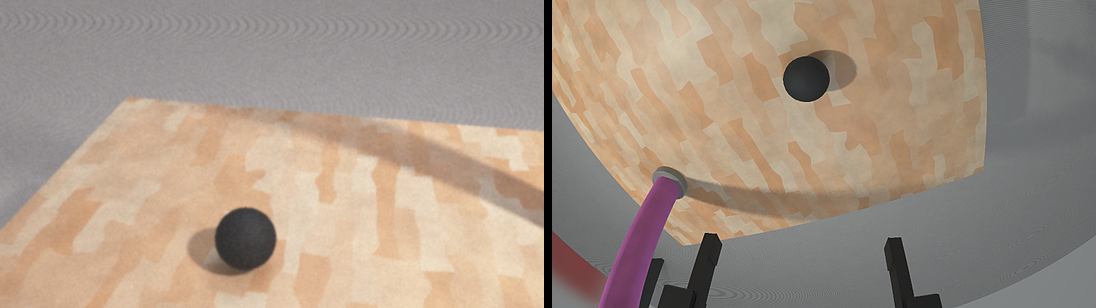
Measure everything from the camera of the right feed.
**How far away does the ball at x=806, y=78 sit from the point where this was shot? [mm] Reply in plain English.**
From where the picture was taken, the ball at x=806, y=78 is about 312 millimeters away.

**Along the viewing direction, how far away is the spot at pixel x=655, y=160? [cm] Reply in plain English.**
Relative to the camera, the spot at pixel x=655, y=160 sits at a depth of 46.8 centimeters.

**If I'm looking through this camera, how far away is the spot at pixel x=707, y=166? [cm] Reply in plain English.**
The depth of the spot at pixel x=707, y=166 is 47.9 centimeters.

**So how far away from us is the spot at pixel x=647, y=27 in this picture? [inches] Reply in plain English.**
The z-distance from the camera to the spot at pixel x=647, y=27 is 11.9 inches.

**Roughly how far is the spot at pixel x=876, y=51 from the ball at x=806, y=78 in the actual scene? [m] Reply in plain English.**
The spot at pixel x=876, y=51 and the ball at x=806, y=78 sit about 0.125 meters from each other.

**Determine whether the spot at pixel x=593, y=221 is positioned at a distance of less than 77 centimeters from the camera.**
no

